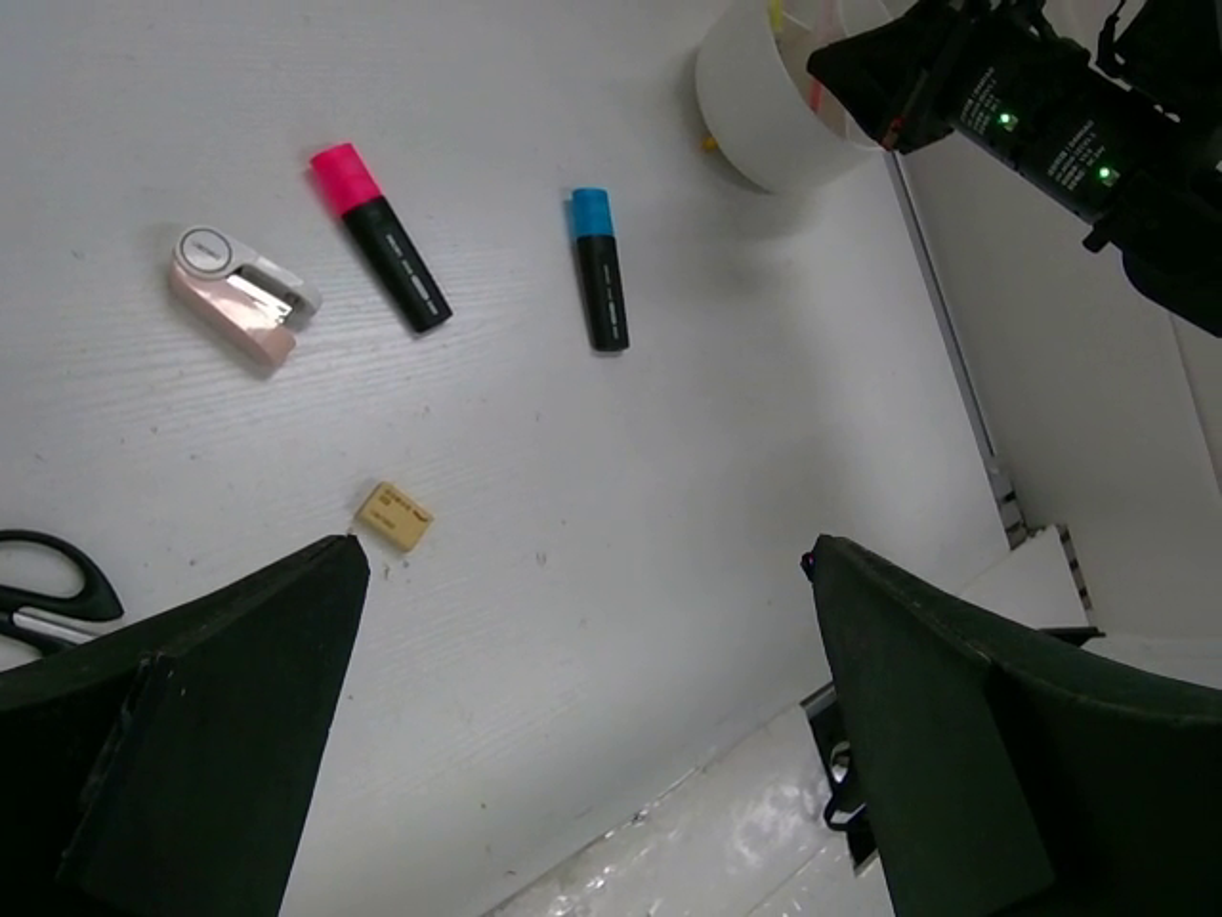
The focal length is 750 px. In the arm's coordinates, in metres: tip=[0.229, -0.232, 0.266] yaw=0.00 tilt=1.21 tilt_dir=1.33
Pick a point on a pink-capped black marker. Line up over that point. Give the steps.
Pink-capped black marker: pixel (350, 190)
Going straight down, the gripper lands at: (321, 613)
Offset right in the image ≈ -0.010 m, ignoring height (the point only appears right of the landing spot because of the viewpoint)
Offset up in the image ≈ 0.217 m
Image right, in the arm's axes = (cos(yaw), sin(yaw)) = (cos(0.00), sin(0.00)) = (1.000, 0.000)
Image up, in the arm's axes = (-sin(yaw), cos(yaw)) = (0.000, 1.000)
Move = offset right × image right + offset up × image up = -0.010 × (1.000, 0.000) + 0.217 × (0.000, 1.000) = (-0.010, 0.217) m
Goal = tip + move = (0.229, -0.232) + (-0.010, 0.217) = (0.219, -0.015) m
Distance to move = √((-0.010)² + 0.217²) = 0.217 m
Lined up already (within 0.02 m)? 0.217 ≥ 0.02, so no
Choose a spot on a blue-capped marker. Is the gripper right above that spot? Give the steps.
Blue-capped marker: pixel (592, 205)
Going straight down, the gripper lands at: (321, 613)
Offset right in the image ≈ 0.138 m
Offset up in the image ≈ 0.259 m
Image right, in the arm's axes = (cos(yaw), sin(yaw)) = (cos(0.00), sin(0.00)) = (1.000, 0.000)
Image up, in the arm's axes = (-sin(yaw), cos(yaw)) = (0.000, 1.000)
Move = offset right × image right + offset up × image up = 0.138 × (1.000, 0.000) + 0.259 × (0.000, 1.000) = (0.138, 0.259) m
Goal = tip + move = (0.229, -0.232) + (0.138, 0.259) = (0.367, 0.027) m
Distance to move = √(0.138² + 0.259²) = 0.293 m
Lined up (within 0.02 m)? 0.293 ≥ 0.02, so no
